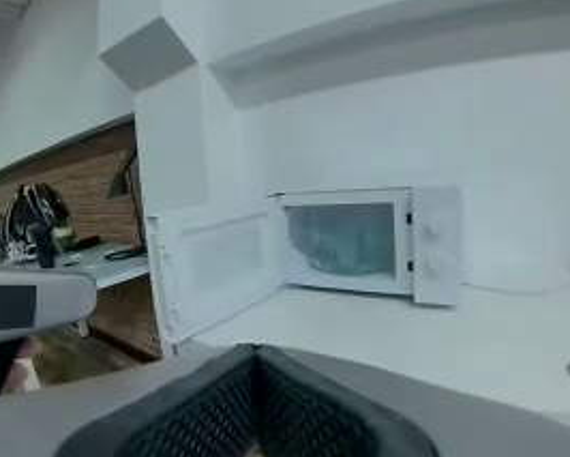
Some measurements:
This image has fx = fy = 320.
From the look of it, the spot at [536, 71] is 67.3 cm from the camera.
Between the spot at [202, 372] and the spot at [249, 149], the nearer to the camera turns out to be the spot at [202, 372].
The distance from the camera to the spot at [230, 101] comes out to 111.3 cm.
Of the spot at [232, 337] and the spot at [264, 400], the one in front from the camera's view is the spot at [264, 400].
From the lens, the spot at [311, 295] is about 78.9 cm away.
